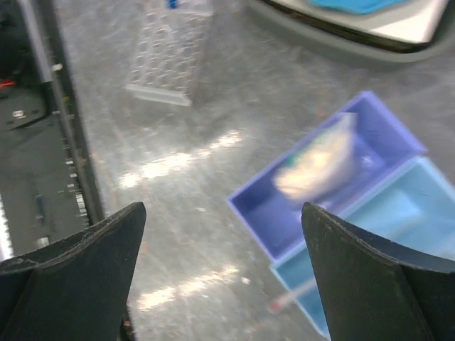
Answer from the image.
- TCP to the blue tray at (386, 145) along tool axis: 120mm
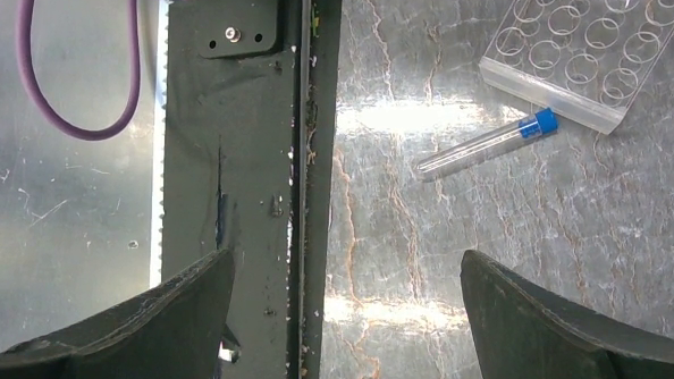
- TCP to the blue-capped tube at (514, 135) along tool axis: 117mm
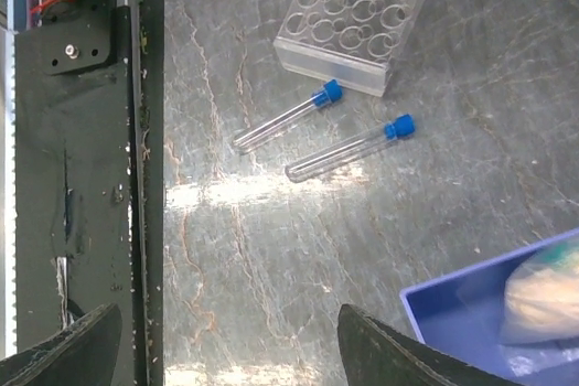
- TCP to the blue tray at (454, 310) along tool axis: 66mm
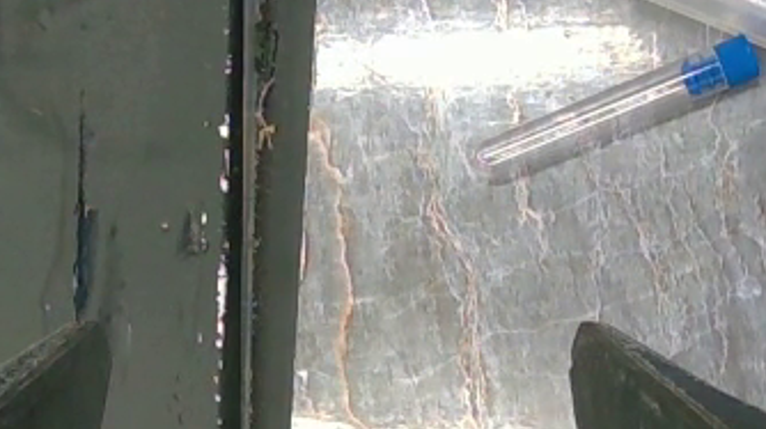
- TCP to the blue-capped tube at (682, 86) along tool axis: 118mm
